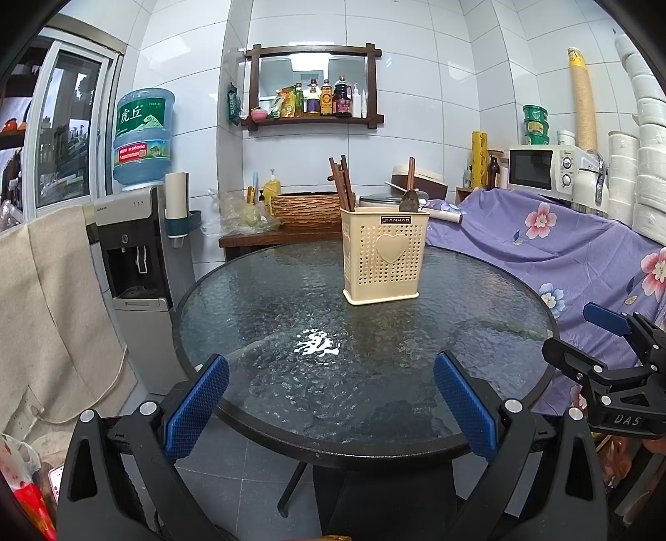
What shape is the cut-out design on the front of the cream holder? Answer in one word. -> Heart
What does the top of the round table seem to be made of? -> Textured glass
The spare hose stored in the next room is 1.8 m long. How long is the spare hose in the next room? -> 1.8 m
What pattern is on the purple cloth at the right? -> Flowers
Kindly provide the distance between the cream perforated utensil holder at pixel 384,259 and the spot at pixel 409,199. Answer in m. Answer in JSON. -> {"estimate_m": 0.122}
Tell me the depth offset from the cream perforated utensil holder at pixel 384,259 to the spot at pixel 373,146. Answer in m. Answer in JSON. -> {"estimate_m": 0.889}
